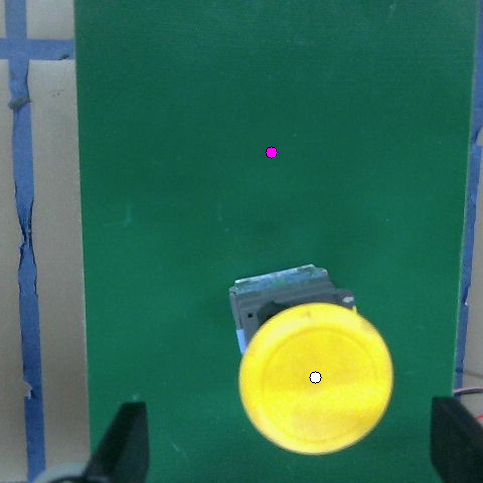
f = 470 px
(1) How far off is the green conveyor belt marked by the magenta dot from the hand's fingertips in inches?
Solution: roughly 3.7 inches
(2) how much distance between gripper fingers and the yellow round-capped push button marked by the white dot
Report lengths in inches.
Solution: I estimate 1.5 inches.
